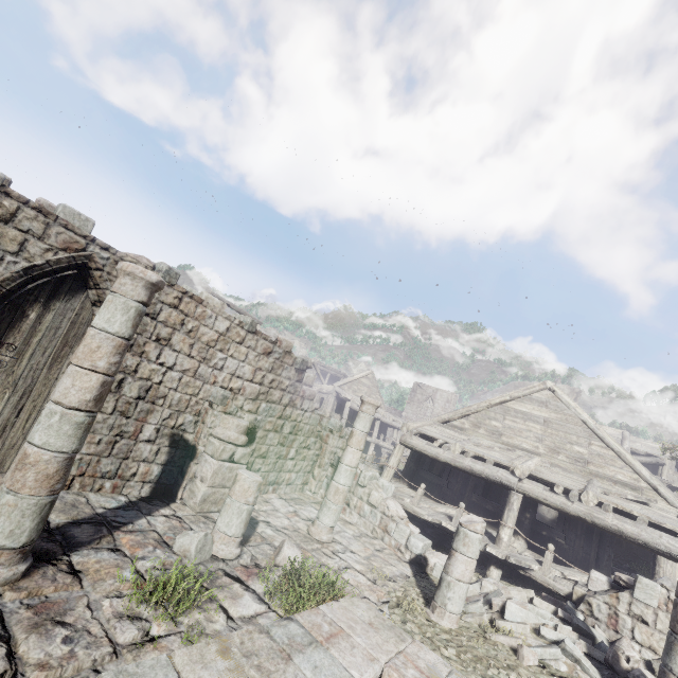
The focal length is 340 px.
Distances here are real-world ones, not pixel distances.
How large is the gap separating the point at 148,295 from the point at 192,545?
14.2 feet

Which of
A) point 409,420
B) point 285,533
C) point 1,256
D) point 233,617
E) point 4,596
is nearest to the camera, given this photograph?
point 4,596

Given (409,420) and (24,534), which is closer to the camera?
(24,534)

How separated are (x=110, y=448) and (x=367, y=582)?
6307 mm

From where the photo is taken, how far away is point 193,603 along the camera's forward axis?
188 inches

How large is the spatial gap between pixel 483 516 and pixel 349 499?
5.62m

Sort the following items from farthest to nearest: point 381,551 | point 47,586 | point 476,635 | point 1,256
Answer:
point 381,551, point 476,635, point 1,256, point 47,586

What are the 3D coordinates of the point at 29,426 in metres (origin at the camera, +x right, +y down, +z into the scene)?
(-5.60, 1.58, 6.12)

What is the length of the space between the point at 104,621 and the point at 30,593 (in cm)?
88

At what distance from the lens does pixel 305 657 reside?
13.7 ft

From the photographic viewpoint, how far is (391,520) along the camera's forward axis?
10.8m

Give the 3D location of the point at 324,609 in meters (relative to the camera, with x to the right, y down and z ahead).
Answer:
(-0.23, 4.30, 5.38)

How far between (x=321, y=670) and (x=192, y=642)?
5.16 feet

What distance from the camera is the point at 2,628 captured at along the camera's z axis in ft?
10.9

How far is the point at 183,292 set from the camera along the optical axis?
7707mm

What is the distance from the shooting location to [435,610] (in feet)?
23.1

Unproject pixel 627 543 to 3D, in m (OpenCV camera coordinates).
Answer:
(17.63, 12.52, 20.70)

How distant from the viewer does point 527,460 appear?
12.2 m

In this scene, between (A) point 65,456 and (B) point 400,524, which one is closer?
(A) point 65,456

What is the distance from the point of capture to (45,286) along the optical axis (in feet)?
19.8

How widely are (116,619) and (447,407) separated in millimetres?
44472

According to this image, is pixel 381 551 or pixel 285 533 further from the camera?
pixel 381 551

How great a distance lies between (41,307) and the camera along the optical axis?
6.04 metres
